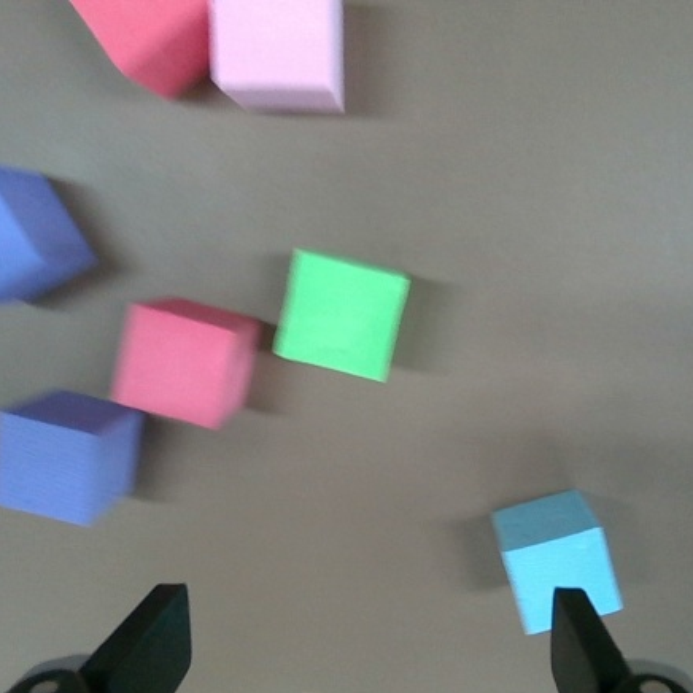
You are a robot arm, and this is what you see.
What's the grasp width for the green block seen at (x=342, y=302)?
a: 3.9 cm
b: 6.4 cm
b: 6.4 cm

